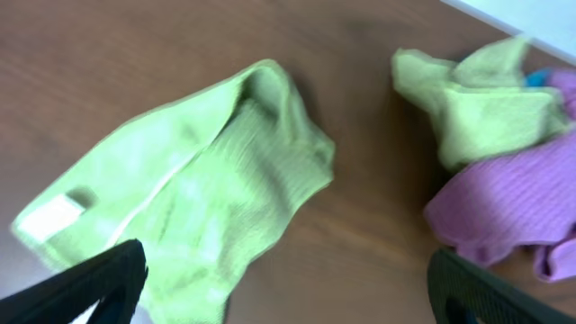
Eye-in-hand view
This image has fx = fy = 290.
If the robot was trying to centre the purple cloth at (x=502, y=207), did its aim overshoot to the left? yes
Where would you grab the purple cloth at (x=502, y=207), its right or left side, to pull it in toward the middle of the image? left
